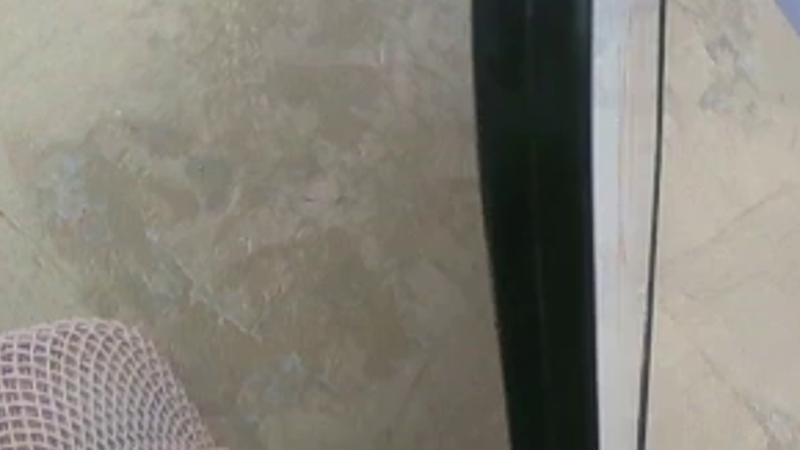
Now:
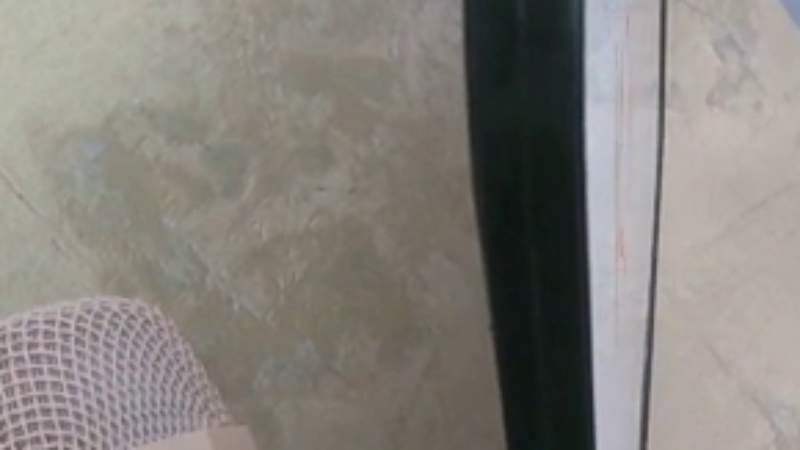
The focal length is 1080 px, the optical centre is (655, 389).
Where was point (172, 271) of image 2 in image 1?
[155, 286]
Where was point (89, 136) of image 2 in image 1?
[71, 150]
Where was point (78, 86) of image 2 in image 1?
[59, 100]
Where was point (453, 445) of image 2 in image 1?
out of view
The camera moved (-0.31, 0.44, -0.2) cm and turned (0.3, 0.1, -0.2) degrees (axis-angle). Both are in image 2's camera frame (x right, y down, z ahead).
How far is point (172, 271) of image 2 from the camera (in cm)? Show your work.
Match in image 1: (155, 286)
Lens distortion: small
Corrected for the turn = (155, 286) rotated by (-0.3, -0.1, 0.2) degrees = (153, 290)
Parallax in x = 153 - 172 = -19 px
Pixels from centre = 153 - 655 = -502 px
Depth = (focal length * move right - pixels from centre * move ahead) / parallax = (1080 * (-0.31) - (-502) * (-0.2)) / (-19) = (-334.8 - 100.4) / (-19) = -435.2 / (-19) = 22.9 cm
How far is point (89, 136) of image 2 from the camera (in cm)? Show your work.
Match in image 1: (71, 150)
Lens distortion: small
Corrected for the turn = (71, 150) rotated by (-0.3, -0.1, 0.2) degrees = (70, 154)
Parallax in x = 70 - 89 = -19 px
Pixels from centre = 70 - 655 = -585 px
Depth = (focal length * move right - pixels from centre * move ahead) / parallax = (1080 * (-0.31) - (-585) * (-0.2)) / (-19) = (-334.8 - 117) / (-19) = -451.8 / (-19) = 23.8 cm
